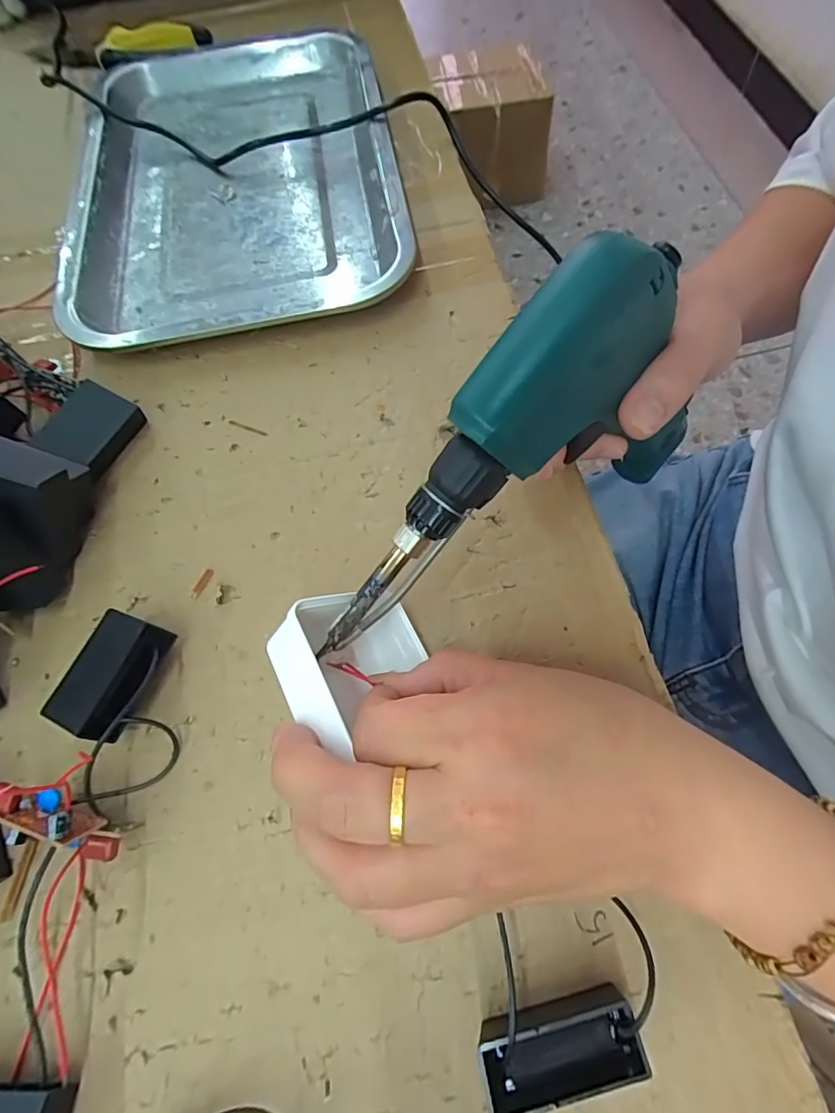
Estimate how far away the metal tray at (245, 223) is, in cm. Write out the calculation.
Edges: (59, 250), (418, 250)
Real size ≈ 24.2 cm
Size in the image = 418 - 59 = 359 px
Focal length ≈ 500 px
Depth = focal length * real size / size in the image = 500 * 24.2 / 359 = 33.7 cm
